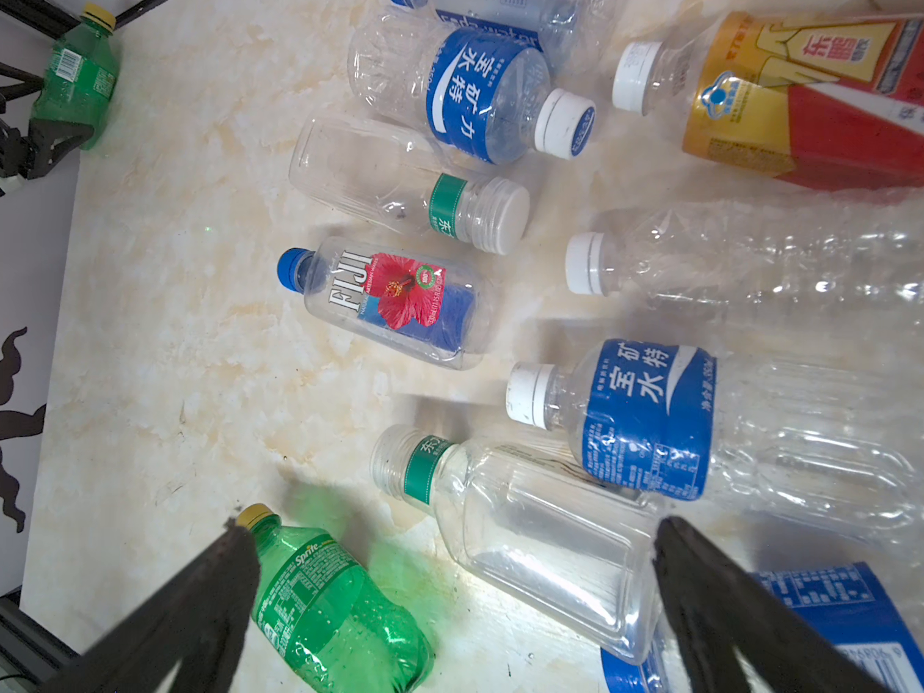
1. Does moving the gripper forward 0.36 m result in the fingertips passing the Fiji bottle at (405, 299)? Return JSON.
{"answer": true}
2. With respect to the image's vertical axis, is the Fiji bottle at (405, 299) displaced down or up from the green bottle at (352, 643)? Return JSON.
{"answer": "up"}
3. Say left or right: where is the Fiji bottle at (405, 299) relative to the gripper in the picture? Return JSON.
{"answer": "left"}
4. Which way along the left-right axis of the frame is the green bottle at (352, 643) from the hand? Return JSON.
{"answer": "left"}
